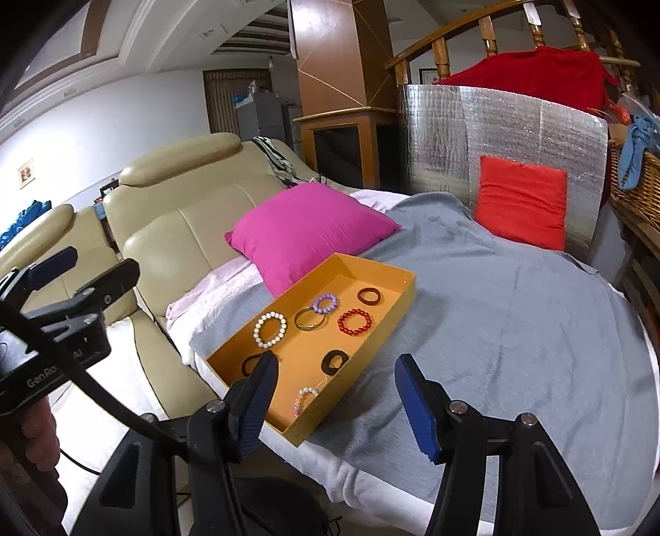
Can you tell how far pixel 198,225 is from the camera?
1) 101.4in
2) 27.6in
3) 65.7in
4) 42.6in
2
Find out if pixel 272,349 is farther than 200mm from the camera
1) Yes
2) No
1
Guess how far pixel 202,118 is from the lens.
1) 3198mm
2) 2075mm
1
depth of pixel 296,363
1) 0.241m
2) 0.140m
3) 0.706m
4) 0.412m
4
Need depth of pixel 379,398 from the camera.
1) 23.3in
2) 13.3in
2
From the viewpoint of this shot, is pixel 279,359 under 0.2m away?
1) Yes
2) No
2
